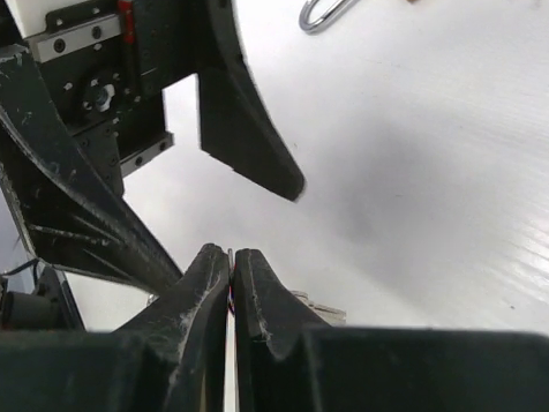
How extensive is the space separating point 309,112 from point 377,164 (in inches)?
3.47

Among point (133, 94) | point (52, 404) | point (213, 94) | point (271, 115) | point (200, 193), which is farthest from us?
point (200, 193)

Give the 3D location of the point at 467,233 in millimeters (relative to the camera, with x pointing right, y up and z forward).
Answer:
(104, -15, 253)

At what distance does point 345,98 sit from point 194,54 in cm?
13.9

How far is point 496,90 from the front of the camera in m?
0.268

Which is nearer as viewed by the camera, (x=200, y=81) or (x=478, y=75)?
(x=200, y=81)

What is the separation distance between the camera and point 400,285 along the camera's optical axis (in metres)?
0.270

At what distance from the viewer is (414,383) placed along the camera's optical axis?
32 millimetres

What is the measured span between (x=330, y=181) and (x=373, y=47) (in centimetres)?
10.7

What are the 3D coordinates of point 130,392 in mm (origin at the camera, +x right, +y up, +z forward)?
(-10, -13, 30)

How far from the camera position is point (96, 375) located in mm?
30

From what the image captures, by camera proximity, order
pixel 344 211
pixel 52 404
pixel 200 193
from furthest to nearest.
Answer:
pixel 200 193
pixel 344 211
pixel 52 404

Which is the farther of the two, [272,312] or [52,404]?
[272,312]

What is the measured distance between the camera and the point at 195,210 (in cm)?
43.7

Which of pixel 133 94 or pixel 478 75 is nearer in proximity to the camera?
pixel 133 94

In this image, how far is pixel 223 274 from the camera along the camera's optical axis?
11.0 centimetres

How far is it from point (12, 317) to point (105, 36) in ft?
1.491

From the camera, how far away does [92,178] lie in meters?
0.177

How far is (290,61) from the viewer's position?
40.9 cm

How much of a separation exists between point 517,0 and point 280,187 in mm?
180

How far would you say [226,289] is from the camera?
0.102 m

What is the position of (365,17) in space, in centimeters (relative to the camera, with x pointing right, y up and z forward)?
(7.1, 14.9, 36.0)

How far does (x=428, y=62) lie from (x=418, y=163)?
0.072 meters
